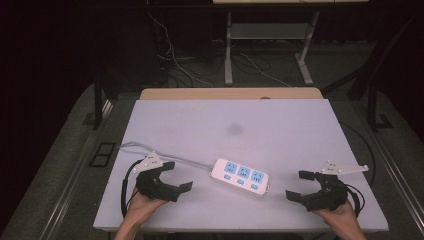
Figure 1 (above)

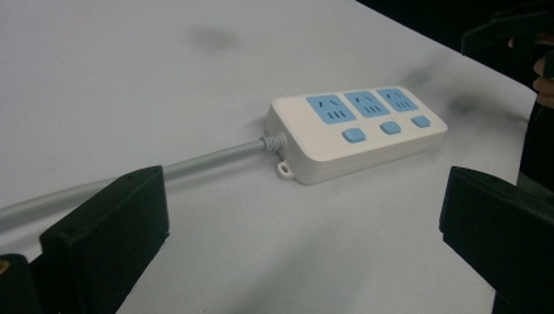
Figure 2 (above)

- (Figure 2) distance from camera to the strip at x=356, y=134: 220 millimetres
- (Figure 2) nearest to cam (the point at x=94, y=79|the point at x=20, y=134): The point at x=20, y=134
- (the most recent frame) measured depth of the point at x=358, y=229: 198 millimetres
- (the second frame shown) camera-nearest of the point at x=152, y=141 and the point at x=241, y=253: The point at x=241, y=253
